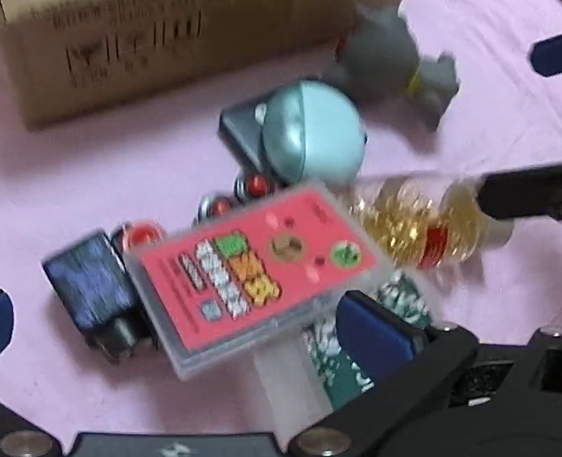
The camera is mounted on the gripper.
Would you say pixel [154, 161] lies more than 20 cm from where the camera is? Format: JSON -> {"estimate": true}
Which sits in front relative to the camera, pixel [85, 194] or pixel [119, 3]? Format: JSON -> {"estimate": "pixel [119, 3]"}
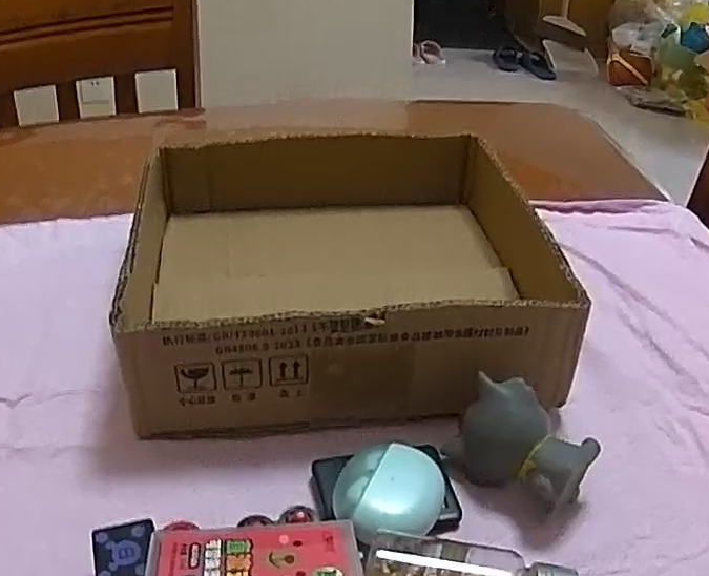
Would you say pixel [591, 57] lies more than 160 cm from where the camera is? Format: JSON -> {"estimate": true}
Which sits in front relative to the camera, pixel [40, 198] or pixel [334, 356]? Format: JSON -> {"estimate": "pixel [334, 356]"}
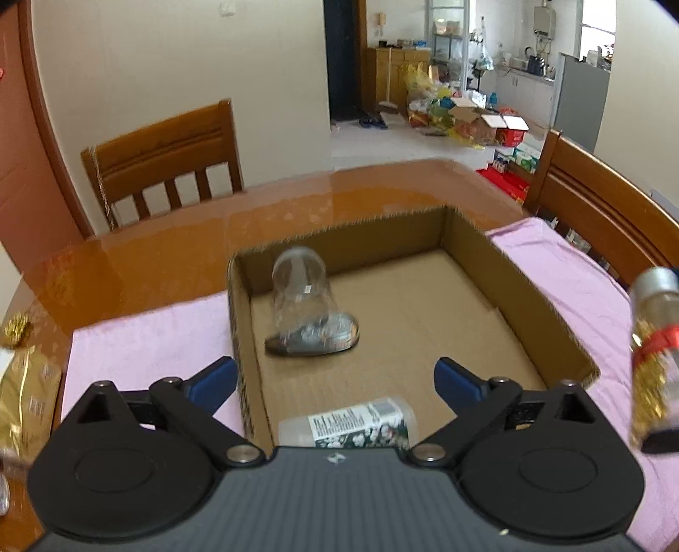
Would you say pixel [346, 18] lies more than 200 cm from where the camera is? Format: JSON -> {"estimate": true}
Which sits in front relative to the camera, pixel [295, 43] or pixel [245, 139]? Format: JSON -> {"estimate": "pixel [295, 43]"}
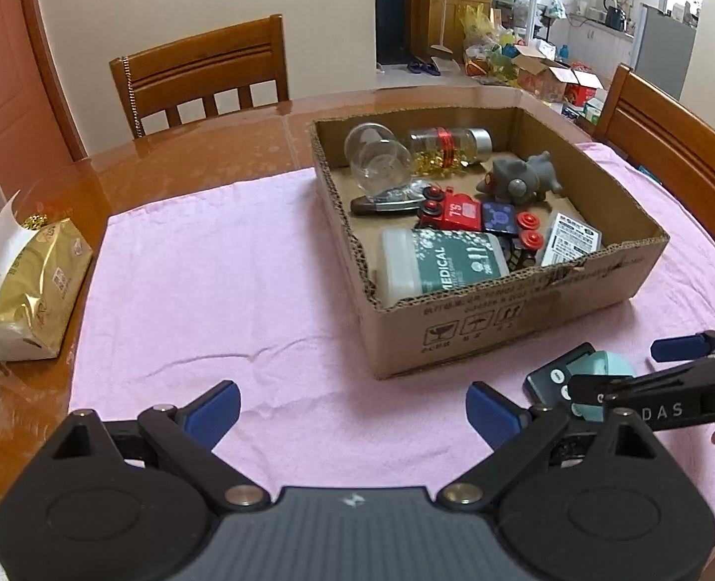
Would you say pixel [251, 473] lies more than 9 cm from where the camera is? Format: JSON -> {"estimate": true}
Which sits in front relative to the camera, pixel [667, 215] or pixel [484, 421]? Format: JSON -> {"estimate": "pixel [484, 421]"}
